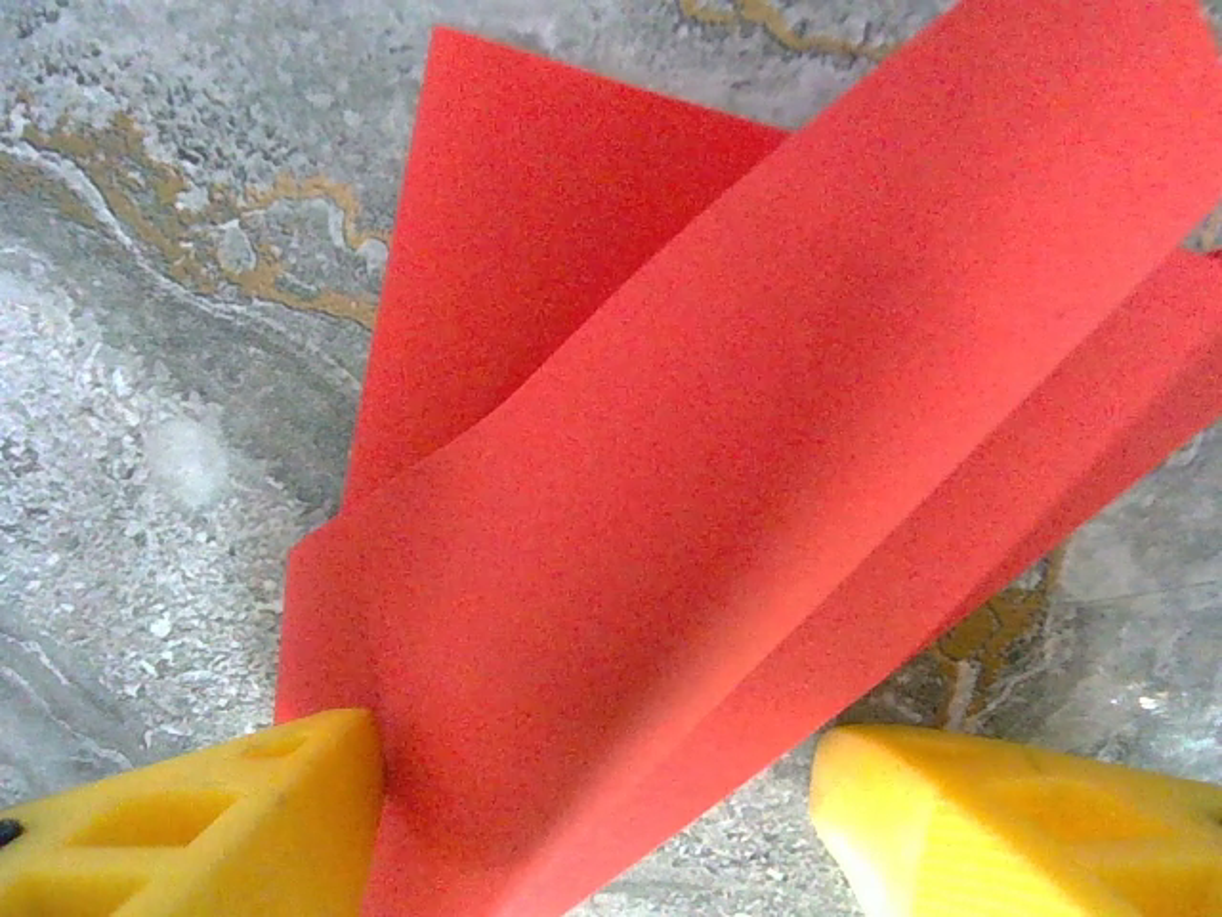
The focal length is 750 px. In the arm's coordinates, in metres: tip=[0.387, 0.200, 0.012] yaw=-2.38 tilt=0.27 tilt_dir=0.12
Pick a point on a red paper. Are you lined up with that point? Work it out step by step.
Red paper: pixel (690, 409)
Spot straight below the gripper: (621, 741)
Error right in the image ≈ 0.008 m
Error up in the image ≈ 0.043 m
Image right, in the arm's axes = (cos(yaw), sin(yaw)) = (cos(-2.38), sin(-2.38)) = (-0.724, -0.690)
Image up, in the arm's axes = (-sin(yaw), cos(yaw)) = (0.690, -0.724)
Move = error right × image right + error up × image up = 0.008 × (-0.724, -0.690) + 0.043 × (0.690, -0.724) = (0.024, -0.037) m
Target = tip + move = (0.387, 0.200) + (0.024, -0.037) = (0.411, 0.163) m
Distance to move = √(0.024² + (-0.037)²) = 0.044 m
Lined up (within 0.02 m)? 0.044 ≥ 0.02, so no
